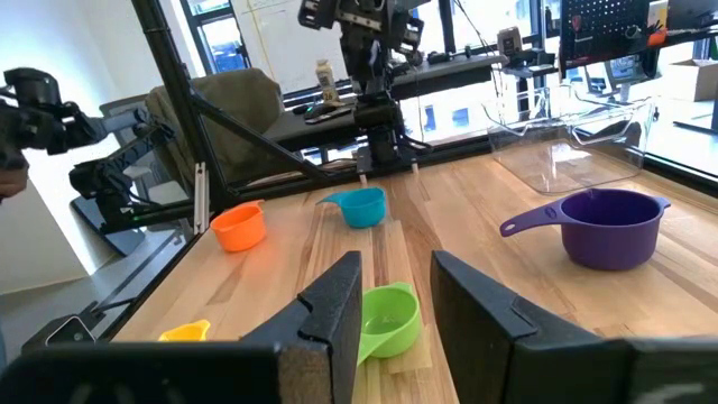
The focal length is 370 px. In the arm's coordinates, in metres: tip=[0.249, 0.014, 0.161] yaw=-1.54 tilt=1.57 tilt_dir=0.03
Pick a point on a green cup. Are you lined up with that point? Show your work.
Green cup: at (386, 320)
Where the gripper would land if lowered vertically: below the image
Gap right in the image ≈ -0.026 m
Gap up in the image ≈ 0.190 m
Image right, in the arm's axes = (cos(yaw), sin(yaw)) = (cos(-1.54), sin(-1.54)) = (0.031, -1.000)
Image up, in the arm's axes = (-sin(yaw), cos(yaw)) = (1.000, 0.031)
Move = gap right × image right + gap up × image up = -0.026 × (0.031, -1.000) + 0.190 × (1.000, 0.031) = (0.189, 0.032) m
Goal = tip + move = (0.249, 0.014) + (0.189, 0.032) = (0.438, 0.046) m
Distance to move = √(0.189² + 0.032²) = 0.192 m
Lined up (within 0.02 m)? 0.192 ≥ 0.02, so no
